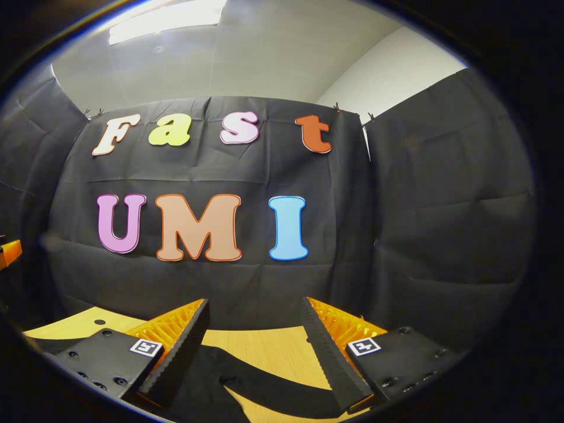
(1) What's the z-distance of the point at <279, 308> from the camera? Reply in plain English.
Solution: The estimated depth of the point at <279, 308> from the camera is 0.761 metres.
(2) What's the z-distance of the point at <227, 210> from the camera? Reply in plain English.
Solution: The estimated depth of the point at <227, 210> from the camera is 0.812 metres.
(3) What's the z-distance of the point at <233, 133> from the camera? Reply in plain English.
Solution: The estimated depth of the point at <233, 133> from the camera is 0.975 metres.
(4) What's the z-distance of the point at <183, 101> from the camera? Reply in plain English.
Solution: The estimated depth of the point at <183, 101> from the camera is 1.021 metres.
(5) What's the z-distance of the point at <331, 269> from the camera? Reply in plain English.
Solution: The estimated depth of the point at <331, 269> from the camera is 0.881 metres.
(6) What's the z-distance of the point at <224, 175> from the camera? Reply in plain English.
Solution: The estimated depth of the point at <224, 175> from the camera is 0.862 metres.
